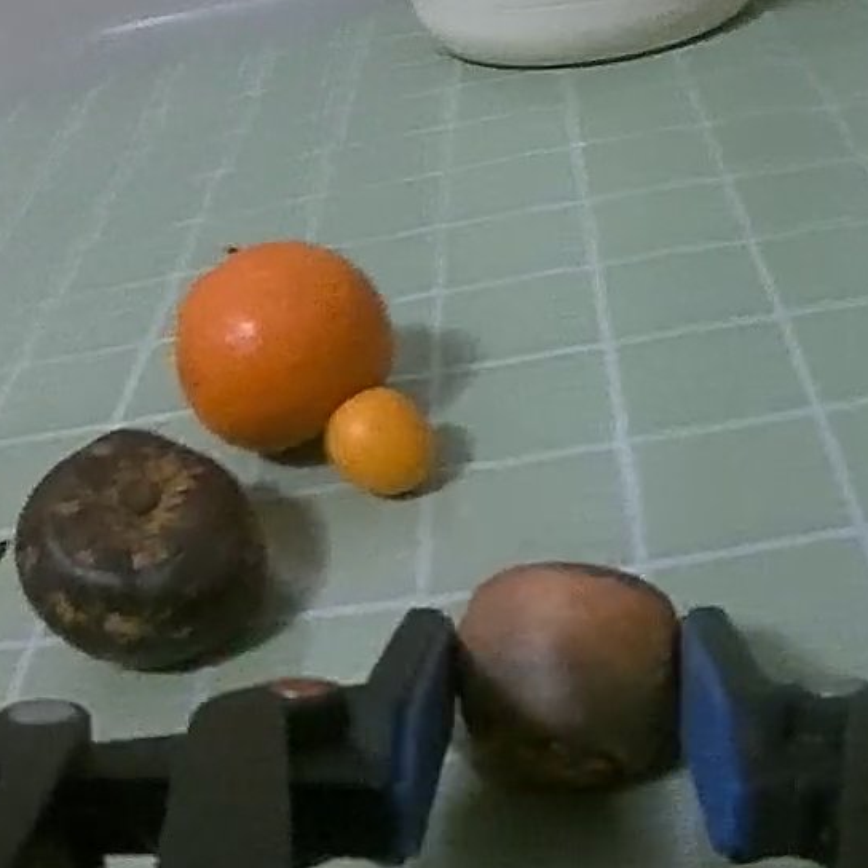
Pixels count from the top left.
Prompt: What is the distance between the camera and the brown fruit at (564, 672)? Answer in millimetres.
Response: 133 millimetres

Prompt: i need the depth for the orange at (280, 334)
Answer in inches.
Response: 8.4 inches

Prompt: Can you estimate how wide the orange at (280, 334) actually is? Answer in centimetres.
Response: 4.2 centimetres

